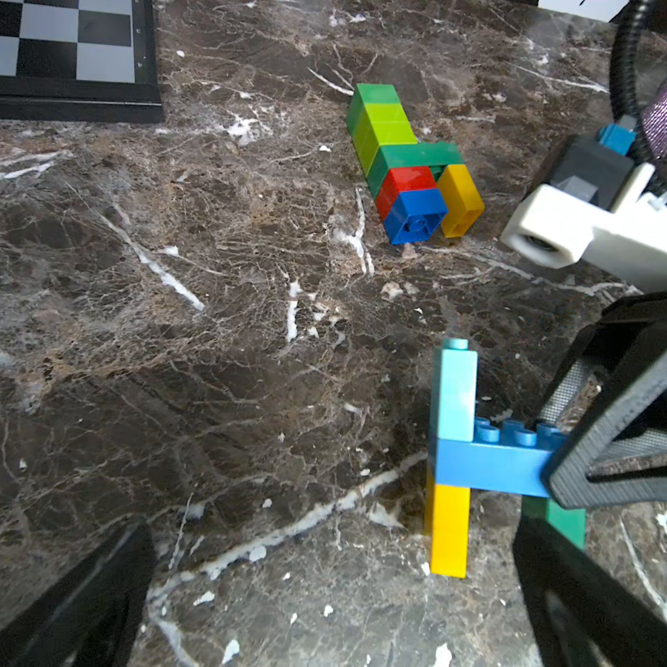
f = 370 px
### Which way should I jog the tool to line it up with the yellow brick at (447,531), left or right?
Right.

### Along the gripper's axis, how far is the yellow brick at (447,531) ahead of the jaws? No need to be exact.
Roughly 5 centimetres.

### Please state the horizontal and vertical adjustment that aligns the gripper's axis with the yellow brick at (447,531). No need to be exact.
5 centimetres to the right and 7 centimetres down.

